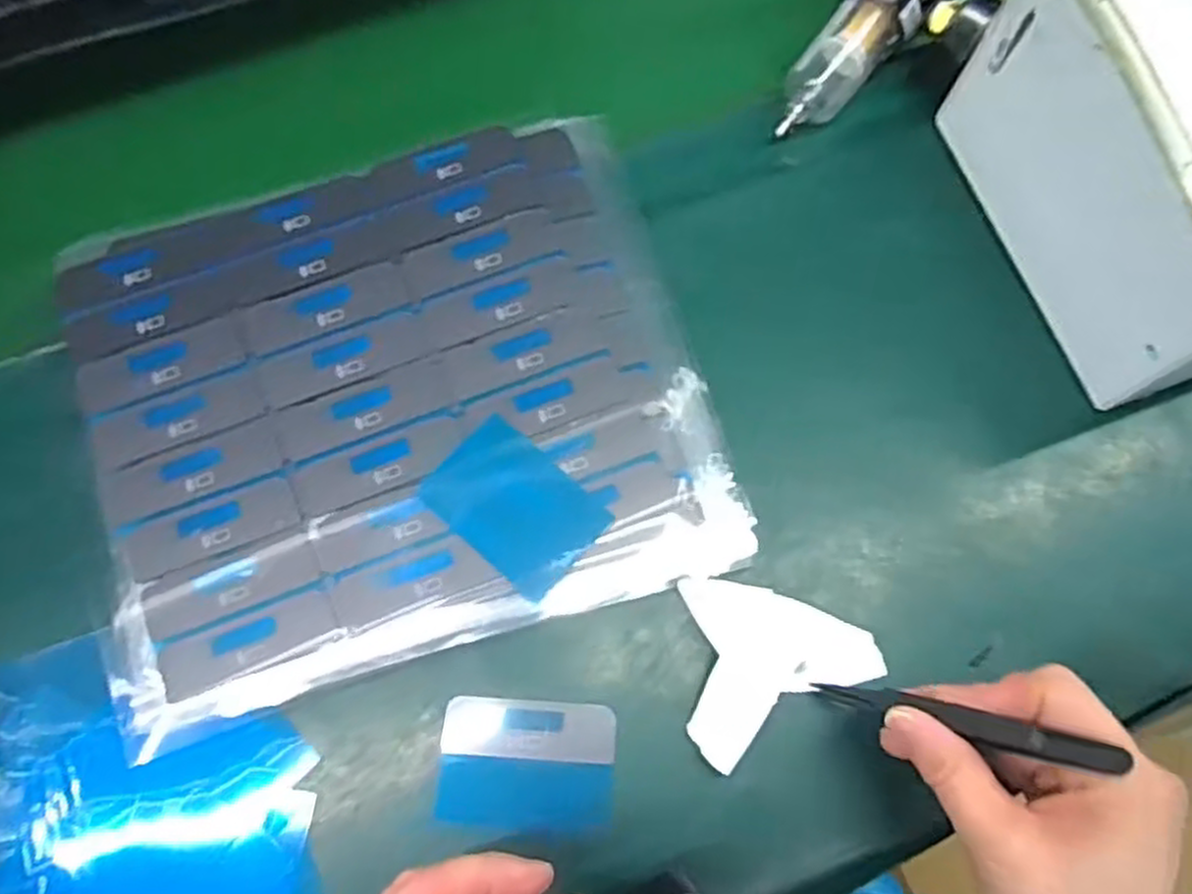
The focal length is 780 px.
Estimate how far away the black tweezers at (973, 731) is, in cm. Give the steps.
Opposite edges: (811, 687), (1131, 770)
Physical size across the view ~ 11.9 cm
Size in pixels = sqrt((1131 - 811)**2 + (770 - 687)**2) = 331 px
Distance = focal length * physical size / size in pixels = 780 * 11.9 / 331 = 28.0 cm
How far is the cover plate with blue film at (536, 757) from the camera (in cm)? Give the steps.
Opposite edges: (439, 765), (614, 765)
Physical size across the view ~ 7.4 cm
Size in pixels = 614 - 439 = 175 px
Distance = focal length * physical size / size in pixels = 780 * 7.4 / 175 = 33.0 cm
